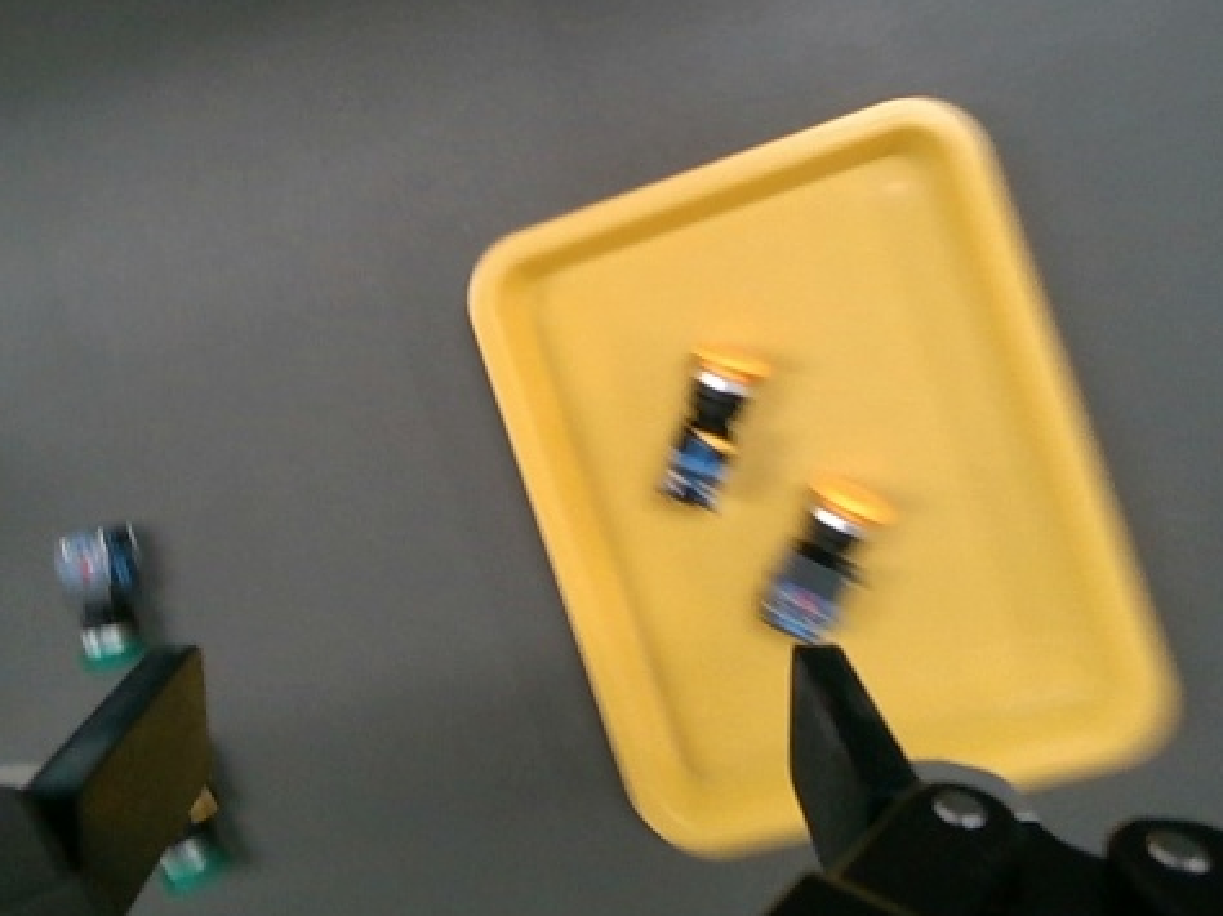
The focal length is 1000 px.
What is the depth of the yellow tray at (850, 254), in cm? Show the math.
Actual span ~ 27.0 cm
Edge pixels: (557, 582), (1079, 408)
Span in the image = sqrt((1079 - 557)**2 + (582 - 408)**2) = 550 px
Depth = focal length * actual span / span in the image = 1000 * 27.0 / 550 = 49.1 cm
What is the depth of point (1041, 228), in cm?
49.2
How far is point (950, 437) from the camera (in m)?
0.505
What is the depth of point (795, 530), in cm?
52.3
